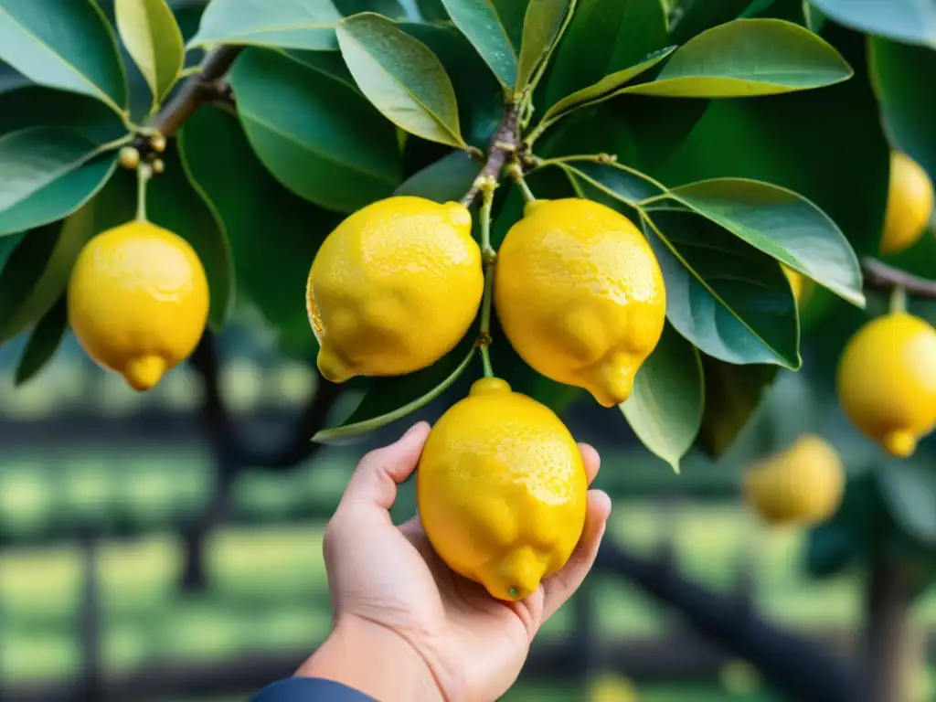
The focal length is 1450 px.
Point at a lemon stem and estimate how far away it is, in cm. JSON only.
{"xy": [488, 276], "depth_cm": 62.3}
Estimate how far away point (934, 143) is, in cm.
70.5
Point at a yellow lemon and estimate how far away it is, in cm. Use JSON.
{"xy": [501, 491], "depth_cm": 58.6}
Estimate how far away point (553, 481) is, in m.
0.60
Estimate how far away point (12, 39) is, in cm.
66.2
